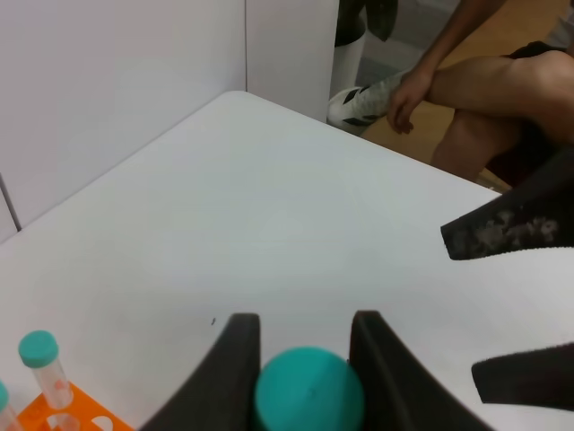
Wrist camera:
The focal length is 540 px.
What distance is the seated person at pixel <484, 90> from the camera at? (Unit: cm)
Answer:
Roughly 96.5 centimeters.
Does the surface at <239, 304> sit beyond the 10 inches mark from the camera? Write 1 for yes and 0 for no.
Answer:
1
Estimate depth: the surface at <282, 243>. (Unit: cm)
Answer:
Roughly 53.4 centimeters.
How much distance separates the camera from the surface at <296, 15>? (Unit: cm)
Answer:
Roughly 81.1 centimeters.
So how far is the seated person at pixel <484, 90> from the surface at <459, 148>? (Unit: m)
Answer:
Roughly 0.163 meters.
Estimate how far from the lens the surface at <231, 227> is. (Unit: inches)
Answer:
Roughly 21.3 inches.
